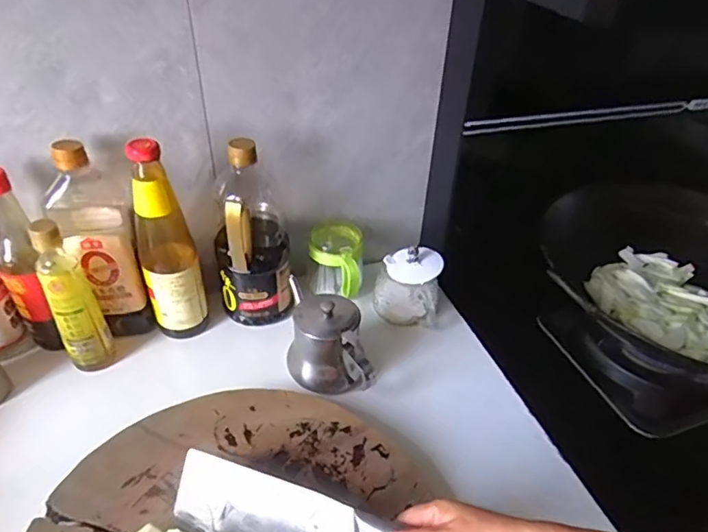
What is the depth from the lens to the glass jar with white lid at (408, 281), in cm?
78.4
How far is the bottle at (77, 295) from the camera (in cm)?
64.0
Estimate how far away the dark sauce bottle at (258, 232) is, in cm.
72.8
